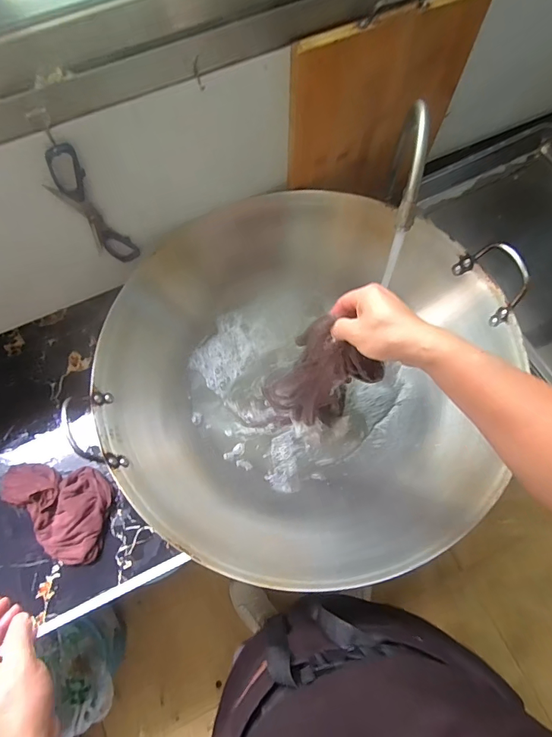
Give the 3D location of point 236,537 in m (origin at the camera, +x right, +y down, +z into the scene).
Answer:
(-0.053, 0.228, 0.547)

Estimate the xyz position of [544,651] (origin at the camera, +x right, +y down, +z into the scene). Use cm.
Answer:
(72.5, 76.6, 109.9)

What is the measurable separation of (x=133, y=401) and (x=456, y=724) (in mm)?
516

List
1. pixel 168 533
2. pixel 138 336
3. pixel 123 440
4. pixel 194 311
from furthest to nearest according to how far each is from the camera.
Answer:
pixel 194 311 → pixel 138 336 → pixel 123 440 → pixel 168 533

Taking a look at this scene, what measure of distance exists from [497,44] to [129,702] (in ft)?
5.570

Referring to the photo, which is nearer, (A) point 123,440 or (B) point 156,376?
(A) point 123,440

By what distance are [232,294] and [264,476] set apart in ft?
1.042

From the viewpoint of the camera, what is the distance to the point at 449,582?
4.018ft

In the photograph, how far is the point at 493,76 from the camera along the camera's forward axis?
767 millimetres

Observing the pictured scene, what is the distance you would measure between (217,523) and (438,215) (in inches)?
28.05

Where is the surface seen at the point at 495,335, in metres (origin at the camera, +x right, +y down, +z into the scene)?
(0.317, -0.047, 0.611)

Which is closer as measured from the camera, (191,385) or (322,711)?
(322,711)

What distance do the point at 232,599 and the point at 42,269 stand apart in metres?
0.992

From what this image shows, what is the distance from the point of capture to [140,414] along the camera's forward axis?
61.2 cm

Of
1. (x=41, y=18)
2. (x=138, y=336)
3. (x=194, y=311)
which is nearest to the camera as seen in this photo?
(x=41, y=18)

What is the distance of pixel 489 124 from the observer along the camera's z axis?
813mm

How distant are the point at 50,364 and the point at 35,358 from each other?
0.083 ft

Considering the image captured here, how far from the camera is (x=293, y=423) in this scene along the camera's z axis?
26.39 inches

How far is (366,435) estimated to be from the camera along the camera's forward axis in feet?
2.210

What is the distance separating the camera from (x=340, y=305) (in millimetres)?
481

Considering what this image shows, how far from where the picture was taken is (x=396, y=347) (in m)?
0.411

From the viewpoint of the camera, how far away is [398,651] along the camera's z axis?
0.394 m

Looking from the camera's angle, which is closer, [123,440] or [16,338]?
[123,440]
